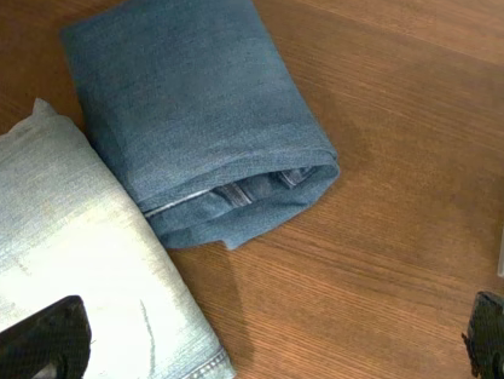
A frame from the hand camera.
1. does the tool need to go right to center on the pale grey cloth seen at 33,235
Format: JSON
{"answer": false}
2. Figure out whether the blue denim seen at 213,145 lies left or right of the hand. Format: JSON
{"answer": "left"}
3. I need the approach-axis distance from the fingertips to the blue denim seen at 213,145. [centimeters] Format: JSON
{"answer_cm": 22.0}
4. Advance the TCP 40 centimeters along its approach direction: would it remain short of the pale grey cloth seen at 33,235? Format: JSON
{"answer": false}
